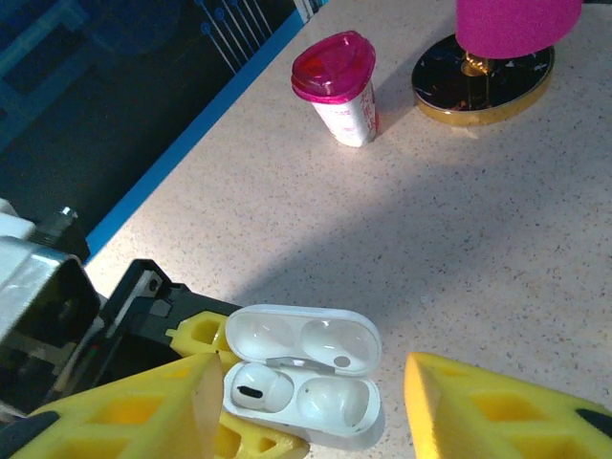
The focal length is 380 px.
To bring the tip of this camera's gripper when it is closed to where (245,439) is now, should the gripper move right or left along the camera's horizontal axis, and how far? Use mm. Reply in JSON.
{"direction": "left", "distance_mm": 24}

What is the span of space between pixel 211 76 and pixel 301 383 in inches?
26.26

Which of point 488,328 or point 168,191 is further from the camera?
point 168,191

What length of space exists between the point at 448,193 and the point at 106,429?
0.39 m

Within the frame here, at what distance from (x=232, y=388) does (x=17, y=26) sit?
0.57 m

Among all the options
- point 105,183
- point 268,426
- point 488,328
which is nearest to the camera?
point 268,426

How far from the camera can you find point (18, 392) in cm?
10.8

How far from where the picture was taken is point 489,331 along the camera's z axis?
1.034 feet

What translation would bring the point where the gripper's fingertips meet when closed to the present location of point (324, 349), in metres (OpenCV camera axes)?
(0.005, 0.006, 0.039)

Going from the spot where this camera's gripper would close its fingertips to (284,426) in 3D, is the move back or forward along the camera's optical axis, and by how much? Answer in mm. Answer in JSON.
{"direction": "forward", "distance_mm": 34}

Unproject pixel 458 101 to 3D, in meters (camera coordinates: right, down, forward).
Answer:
(0.172, -0.150, 0.425)

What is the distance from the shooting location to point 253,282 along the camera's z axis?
438 millimetres

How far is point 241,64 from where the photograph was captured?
0.71 metres

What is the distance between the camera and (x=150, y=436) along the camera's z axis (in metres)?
0.06

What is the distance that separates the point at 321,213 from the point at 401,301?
0.481 feet

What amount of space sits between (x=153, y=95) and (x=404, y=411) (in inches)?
23.44

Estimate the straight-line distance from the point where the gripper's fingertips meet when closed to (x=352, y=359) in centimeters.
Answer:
3.9

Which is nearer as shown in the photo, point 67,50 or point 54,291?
point 54,291

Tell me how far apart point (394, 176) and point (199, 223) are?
0.28 meters

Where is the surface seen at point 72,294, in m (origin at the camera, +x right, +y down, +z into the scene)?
(-0.076, 0.020, 0.119)

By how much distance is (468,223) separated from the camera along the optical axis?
1.215 feet

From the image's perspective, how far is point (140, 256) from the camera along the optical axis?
1.774ft

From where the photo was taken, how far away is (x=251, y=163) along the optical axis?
1.792 feet

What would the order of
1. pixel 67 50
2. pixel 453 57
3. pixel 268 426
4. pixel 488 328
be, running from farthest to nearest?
1. pixel 67 50
2. pixel 453 57
3. pixel 488 328
4. pixel 268 426

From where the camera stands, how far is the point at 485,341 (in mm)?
312

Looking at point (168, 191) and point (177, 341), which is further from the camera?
point (168, 191)

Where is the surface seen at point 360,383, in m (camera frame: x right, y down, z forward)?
(0.018, 0.051, 0.127)
